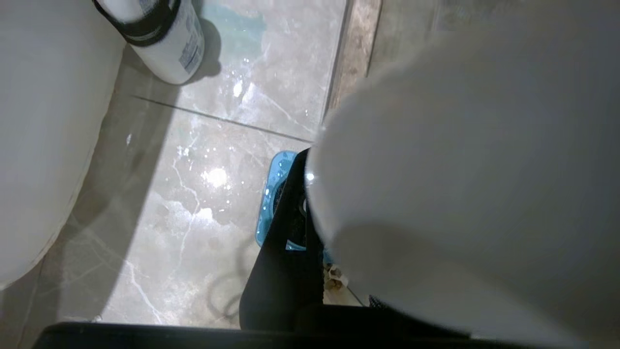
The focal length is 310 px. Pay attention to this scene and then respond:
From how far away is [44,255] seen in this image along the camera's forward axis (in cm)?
42.7

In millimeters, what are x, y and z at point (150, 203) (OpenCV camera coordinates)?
(-231, 41, 453)

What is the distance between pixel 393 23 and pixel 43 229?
557mm

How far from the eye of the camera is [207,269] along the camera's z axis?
46.1 cm

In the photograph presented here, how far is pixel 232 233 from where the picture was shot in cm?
47.0

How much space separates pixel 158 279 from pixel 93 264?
0.09 m

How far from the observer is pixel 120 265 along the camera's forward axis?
1.450ft

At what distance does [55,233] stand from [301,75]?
1.370 ft

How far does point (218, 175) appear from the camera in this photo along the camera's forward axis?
0.47 meters

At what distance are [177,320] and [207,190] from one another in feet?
0.63

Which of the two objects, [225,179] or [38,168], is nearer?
[38,168]

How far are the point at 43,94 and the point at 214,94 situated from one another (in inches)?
7.94

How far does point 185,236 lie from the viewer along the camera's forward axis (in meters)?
0.46

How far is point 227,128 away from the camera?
47.7cm

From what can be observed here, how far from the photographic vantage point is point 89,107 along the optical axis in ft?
1.36

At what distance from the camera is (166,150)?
460 mm

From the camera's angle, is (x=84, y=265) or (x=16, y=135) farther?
(x=84, y=265)

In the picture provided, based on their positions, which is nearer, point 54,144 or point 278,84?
point 54,144

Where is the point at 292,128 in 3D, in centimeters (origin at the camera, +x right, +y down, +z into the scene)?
(-2.9, -7.4, 49.2)

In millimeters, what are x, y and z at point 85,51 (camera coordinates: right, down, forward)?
(-276, -152, 382)

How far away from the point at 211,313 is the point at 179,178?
0.20 meters
